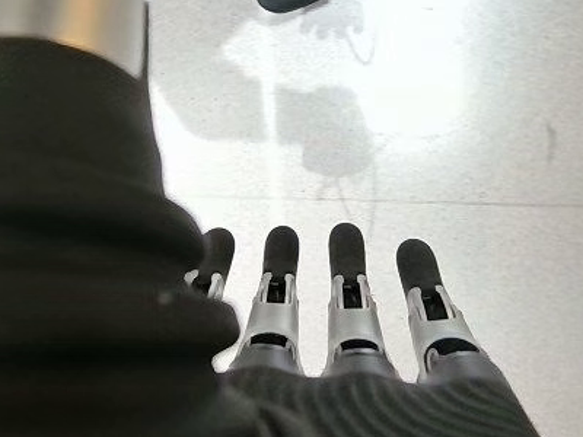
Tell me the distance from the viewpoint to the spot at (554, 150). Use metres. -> 0.587 m.
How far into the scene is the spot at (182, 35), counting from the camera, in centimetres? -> 60.3 cm.
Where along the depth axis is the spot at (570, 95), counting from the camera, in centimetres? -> 55.9 cm.
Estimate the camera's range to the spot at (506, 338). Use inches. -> 27.4 in.
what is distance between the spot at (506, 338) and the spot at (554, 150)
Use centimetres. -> 27.9 cm.
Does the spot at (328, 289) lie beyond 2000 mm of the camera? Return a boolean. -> False
